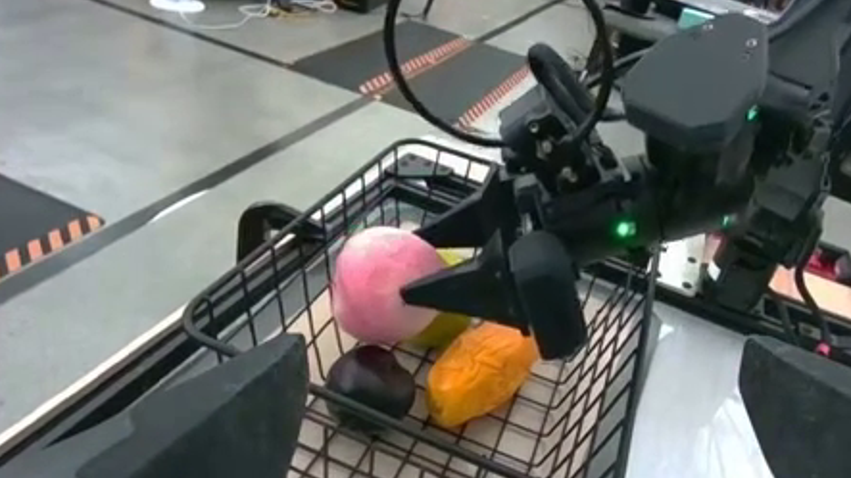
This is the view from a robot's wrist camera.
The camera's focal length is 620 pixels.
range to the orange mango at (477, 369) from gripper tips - 31 cm
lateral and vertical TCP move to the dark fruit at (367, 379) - left: 8 cm, down: 15 cm
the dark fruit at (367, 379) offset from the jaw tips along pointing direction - 24 cm
